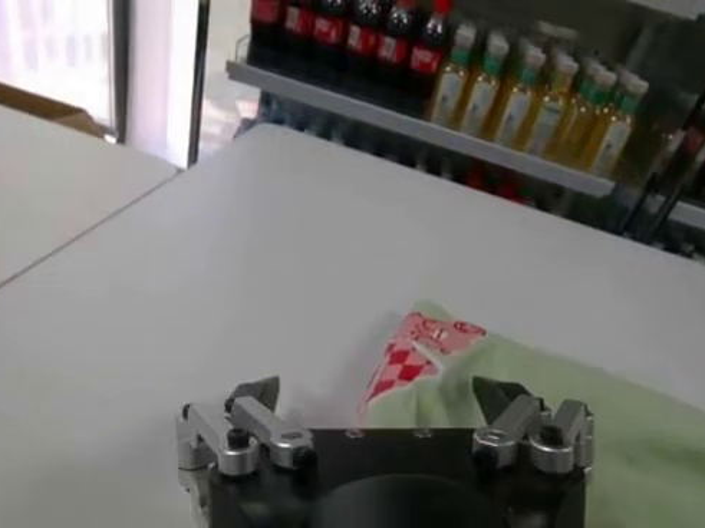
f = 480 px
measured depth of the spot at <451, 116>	1033 millimeters
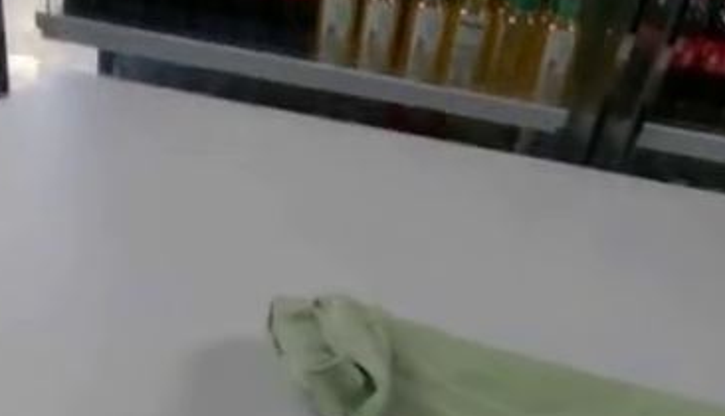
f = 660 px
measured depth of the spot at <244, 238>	383 millimeters
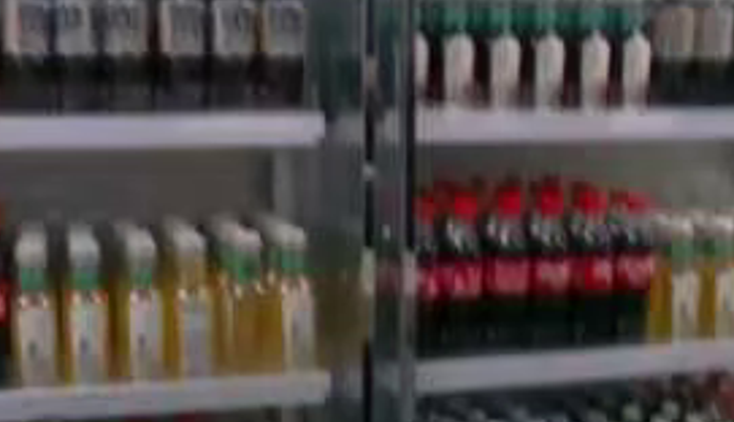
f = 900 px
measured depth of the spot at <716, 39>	1104 millimeters
